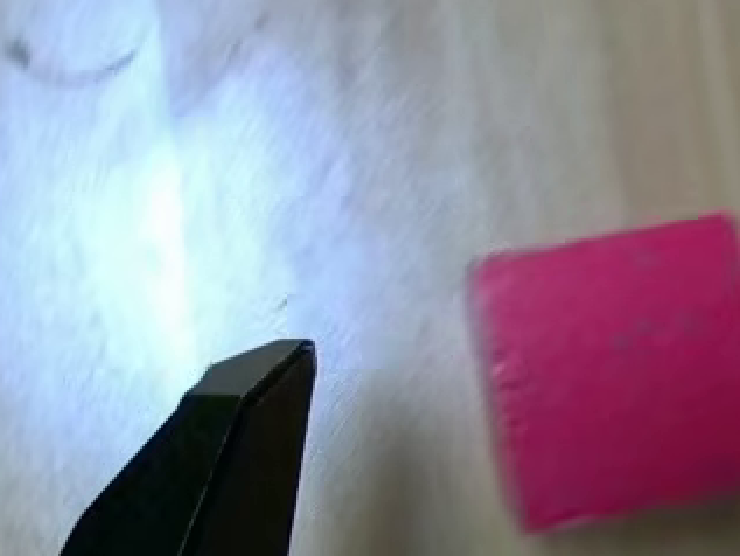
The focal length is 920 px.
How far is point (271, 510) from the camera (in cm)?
10.5
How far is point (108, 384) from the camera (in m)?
0.158
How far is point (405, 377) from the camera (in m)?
0.160
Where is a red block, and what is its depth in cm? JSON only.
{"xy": [633, 395], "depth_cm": 12.2}
